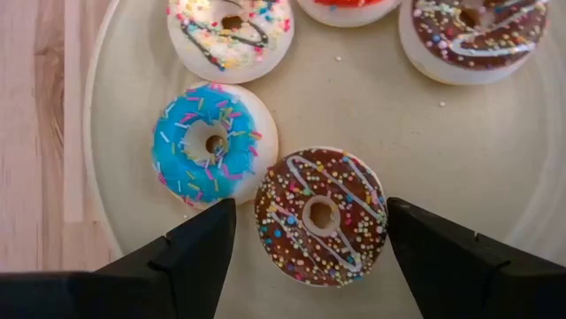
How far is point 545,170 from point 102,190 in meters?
0.18

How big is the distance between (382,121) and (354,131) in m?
0.01

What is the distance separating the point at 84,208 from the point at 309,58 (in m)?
0.12

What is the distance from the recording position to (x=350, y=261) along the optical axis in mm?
93

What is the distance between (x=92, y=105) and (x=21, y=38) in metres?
0.06

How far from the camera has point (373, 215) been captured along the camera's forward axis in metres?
0.09

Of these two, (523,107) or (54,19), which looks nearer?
(523,107)

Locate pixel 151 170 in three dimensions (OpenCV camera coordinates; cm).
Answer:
(-5.4, 0.4, 11.5)

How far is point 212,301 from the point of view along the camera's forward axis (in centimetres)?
8.2

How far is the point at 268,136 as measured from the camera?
0.11 meters

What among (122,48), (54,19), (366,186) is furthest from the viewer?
(54,19)

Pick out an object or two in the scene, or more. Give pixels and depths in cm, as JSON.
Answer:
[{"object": "chocolate donut", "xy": [320, 215], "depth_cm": 9.9}, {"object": "blue donut", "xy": [213, 143], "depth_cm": 11.2}, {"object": "white donut", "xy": [232, 35], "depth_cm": 11.0}, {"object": "round tan plate", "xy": [495, 159], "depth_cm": 10.9}]

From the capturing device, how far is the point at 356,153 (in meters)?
0.12

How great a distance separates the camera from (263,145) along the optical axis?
105 mm

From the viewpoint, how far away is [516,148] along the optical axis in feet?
0.35

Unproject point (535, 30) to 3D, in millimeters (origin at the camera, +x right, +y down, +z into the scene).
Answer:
(84, -44, 96)

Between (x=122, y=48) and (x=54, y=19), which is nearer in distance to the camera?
(x=122, y=48)

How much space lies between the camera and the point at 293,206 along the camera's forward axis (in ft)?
0.32
